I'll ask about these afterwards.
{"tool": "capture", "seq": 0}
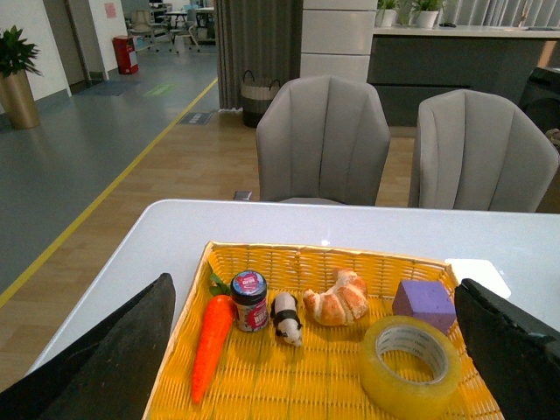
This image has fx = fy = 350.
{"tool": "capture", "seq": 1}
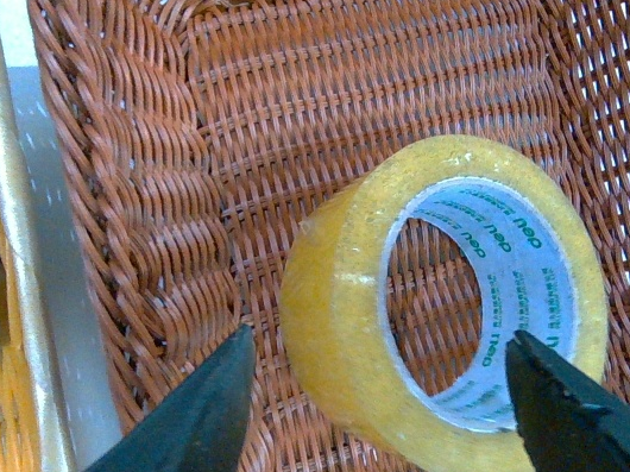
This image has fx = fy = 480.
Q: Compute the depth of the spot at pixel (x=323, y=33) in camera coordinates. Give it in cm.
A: 21.7 cm.
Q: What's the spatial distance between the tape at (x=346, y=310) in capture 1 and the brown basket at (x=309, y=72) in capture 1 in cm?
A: 12.1 cm.
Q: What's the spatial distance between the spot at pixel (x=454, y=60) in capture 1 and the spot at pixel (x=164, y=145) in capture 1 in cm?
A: 14.2 cm.
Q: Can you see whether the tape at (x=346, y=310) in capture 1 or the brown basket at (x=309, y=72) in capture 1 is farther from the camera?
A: The brown basket.
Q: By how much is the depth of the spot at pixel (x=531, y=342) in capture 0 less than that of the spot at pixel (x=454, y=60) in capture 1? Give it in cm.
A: 15.3 cm.
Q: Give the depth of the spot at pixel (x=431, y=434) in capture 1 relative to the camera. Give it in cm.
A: 13.6 cm.
